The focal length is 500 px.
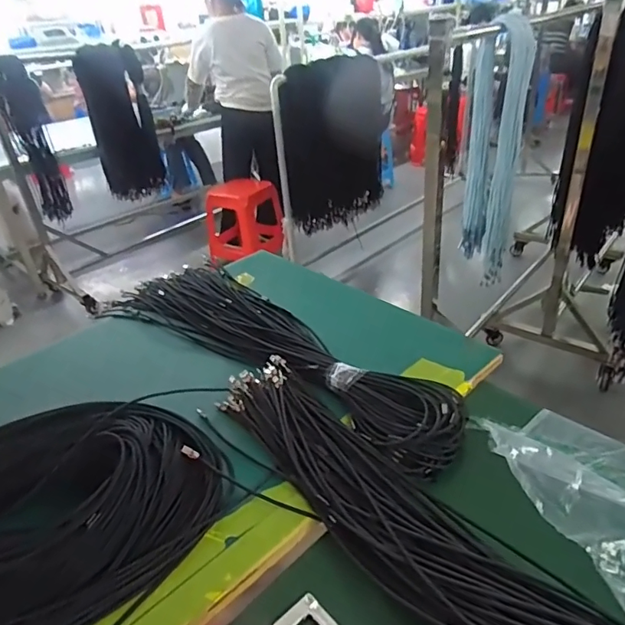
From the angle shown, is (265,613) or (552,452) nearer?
(265,613)

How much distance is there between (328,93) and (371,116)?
0.282 meters

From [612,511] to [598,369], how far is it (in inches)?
59.67

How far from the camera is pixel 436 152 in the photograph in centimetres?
126.5

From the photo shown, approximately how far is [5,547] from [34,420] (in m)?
0.164

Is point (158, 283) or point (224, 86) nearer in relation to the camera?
point (158, 283)

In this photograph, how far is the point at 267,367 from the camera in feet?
2.372

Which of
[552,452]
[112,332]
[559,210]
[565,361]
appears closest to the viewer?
[552,452]

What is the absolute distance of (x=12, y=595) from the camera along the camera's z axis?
45.2 centimetres

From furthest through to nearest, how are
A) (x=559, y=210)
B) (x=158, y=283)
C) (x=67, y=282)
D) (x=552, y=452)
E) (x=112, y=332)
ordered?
(x=67, y=282) > (x=559, y=210) > (x=158, y=283) > (x=112, y=332) > (x=552, y=452)

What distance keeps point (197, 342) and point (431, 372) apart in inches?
15.40

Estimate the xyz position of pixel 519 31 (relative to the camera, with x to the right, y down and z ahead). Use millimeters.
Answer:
(564, -764, 1350)

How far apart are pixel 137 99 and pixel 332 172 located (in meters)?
1.125

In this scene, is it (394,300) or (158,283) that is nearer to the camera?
(158,283)

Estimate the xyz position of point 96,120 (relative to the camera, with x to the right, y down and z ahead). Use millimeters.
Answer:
(-1104, -979, 2532)

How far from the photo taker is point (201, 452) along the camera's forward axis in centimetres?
58.8

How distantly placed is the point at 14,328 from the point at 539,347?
249.8cm

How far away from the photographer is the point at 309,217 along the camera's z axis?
96.43 inches

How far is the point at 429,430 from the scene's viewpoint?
0.581 m

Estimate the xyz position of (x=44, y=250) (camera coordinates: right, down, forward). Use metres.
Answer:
(-1.360, -0.316, 2.514)

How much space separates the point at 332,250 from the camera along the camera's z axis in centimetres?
260.4

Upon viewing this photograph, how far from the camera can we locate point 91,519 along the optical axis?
0.478 metres

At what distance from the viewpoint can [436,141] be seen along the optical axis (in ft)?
4.128
